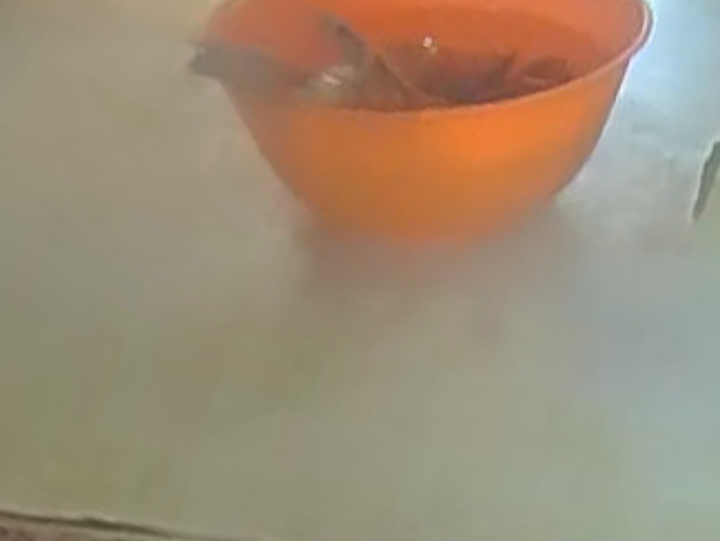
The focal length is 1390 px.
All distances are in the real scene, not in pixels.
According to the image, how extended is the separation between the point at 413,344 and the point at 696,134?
182 mm

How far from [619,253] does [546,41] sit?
0.116 m

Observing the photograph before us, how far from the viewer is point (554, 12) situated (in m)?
0.628

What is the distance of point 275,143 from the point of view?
51.7 centimetres

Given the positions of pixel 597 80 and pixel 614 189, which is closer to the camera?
pixel 597 80

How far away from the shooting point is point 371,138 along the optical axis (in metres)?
0.506

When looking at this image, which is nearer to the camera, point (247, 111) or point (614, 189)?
point (247, 111)

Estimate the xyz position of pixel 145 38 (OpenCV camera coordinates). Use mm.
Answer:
(-123, -133, 810)

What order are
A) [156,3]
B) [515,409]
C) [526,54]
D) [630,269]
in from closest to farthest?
[515,409], [630,269], [526,54], [156,3]

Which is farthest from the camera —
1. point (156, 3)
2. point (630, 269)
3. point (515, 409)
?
point (156, 3)

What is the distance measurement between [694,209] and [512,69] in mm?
107

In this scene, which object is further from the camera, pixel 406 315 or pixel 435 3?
pixel 435 3

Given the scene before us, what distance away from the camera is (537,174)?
55.8cm

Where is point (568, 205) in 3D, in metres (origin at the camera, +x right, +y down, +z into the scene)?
(0.089, -0.028, 0.588)

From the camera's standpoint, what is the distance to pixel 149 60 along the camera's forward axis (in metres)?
0.796

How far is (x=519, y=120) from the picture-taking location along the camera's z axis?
0.521 metres

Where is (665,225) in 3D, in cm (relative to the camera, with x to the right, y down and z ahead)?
(12.8, -1.9, 57.4)

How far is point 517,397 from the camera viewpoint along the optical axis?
1.650 feet

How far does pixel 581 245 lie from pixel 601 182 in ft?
0.145

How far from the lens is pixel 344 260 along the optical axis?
22.22 inches

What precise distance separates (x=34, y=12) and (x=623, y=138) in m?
0.409

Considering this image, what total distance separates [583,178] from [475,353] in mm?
119

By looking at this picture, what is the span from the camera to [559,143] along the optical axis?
1.771 feet
